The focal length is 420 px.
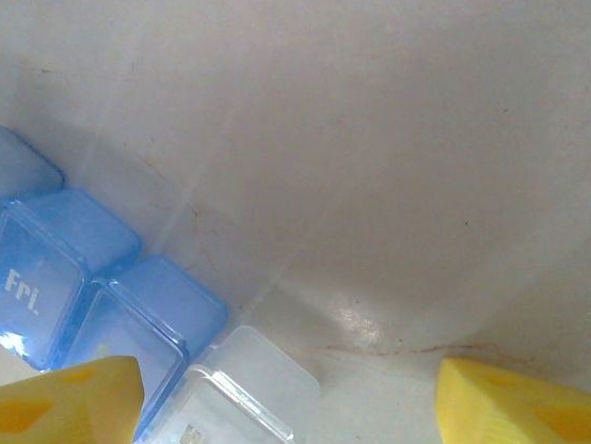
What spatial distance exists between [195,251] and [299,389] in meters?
0.041

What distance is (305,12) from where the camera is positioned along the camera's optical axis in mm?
80

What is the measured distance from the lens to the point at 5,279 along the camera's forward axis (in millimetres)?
96

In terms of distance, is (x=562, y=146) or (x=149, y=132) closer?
(x=562, y=146)

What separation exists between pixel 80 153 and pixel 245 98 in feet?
0.161

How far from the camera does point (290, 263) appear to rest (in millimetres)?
95

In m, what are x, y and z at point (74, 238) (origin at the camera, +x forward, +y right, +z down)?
(0.090, -0.049, 0.004)

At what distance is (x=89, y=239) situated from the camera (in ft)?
0.301

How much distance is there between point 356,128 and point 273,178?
0.068 ft

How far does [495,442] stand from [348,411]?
37mm

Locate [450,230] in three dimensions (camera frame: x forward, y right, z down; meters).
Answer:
(0.082, 0.030, 0.002)

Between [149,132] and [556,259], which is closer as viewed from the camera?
[556,259]

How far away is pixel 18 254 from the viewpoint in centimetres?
9.3

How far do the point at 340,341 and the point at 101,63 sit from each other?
0.086 meters

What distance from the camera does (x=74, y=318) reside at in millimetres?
92

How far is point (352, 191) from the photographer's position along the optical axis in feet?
0.282

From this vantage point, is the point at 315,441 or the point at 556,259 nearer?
the point at 556,259

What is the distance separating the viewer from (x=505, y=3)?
2.75 inches

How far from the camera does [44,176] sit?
0.102m

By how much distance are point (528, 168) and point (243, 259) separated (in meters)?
0.061

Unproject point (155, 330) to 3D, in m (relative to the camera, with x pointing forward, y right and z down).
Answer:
(0.087, -0.029, 0.023)
